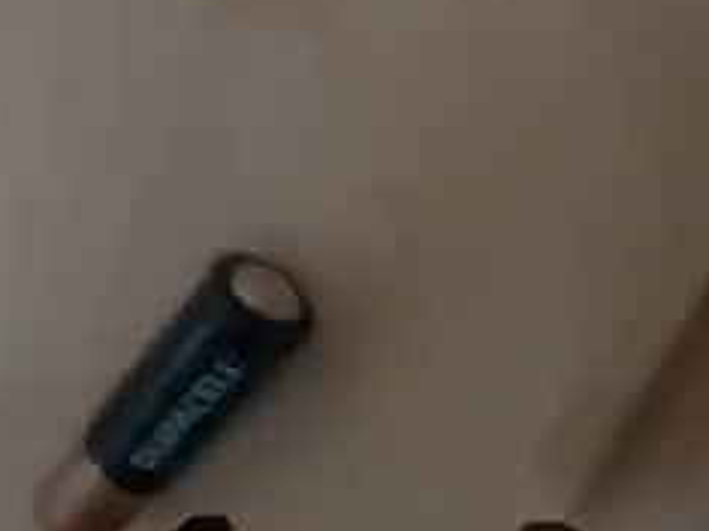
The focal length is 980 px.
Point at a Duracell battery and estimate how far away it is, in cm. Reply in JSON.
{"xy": [230, 336], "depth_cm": 11.7}
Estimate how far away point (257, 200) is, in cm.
11.6
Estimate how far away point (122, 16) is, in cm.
11.2
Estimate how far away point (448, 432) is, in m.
0.120
